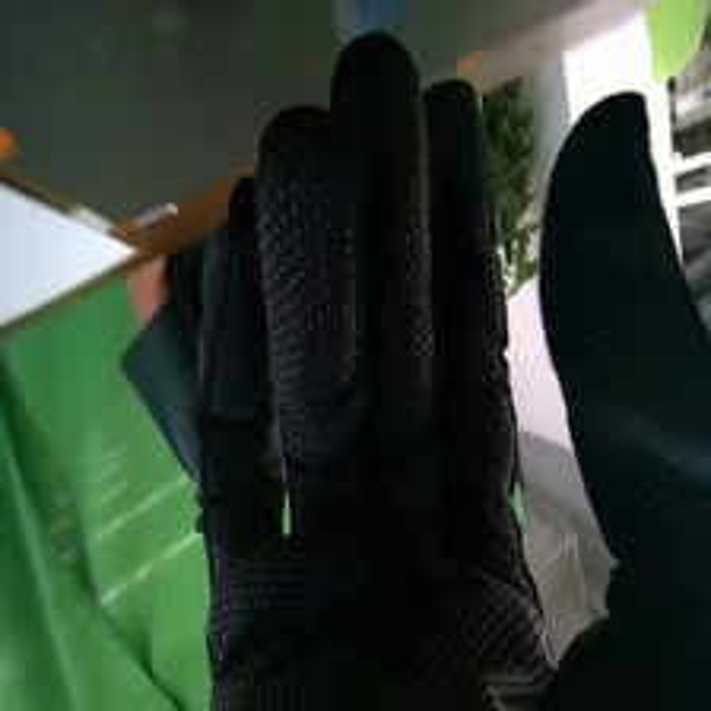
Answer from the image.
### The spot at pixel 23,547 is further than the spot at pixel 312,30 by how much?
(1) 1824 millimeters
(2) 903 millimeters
2

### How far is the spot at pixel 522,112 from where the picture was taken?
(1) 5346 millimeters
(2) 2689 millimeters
2

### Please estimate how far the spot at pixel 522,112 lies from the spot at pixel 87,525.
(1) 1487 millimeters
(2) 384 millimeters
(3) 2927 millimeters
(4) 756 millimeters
3

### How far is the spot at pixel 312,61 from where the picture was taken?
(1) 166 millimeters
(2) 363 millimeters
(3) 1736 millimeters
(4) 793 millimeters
1

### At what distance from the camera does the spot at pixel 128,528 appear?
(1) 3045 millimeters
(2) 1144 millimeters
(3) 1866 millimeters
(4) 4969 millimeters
2

